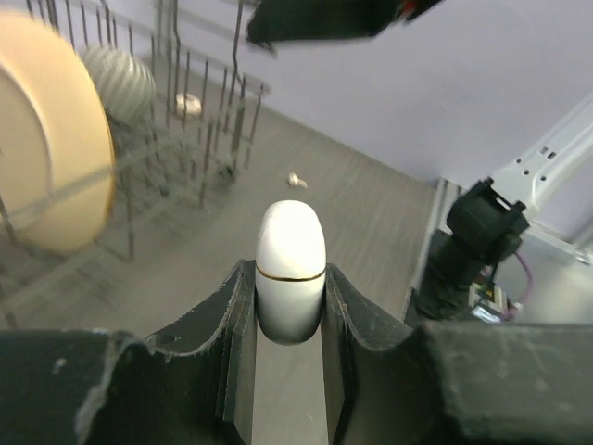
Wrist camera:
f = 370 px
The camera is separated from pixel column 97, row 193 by 277 mm.
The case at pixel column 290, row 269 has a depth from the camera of 108 mm.
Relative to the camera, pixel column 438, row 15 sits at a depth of 624 mm.
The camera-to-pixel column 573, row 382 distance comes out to 31 mm.
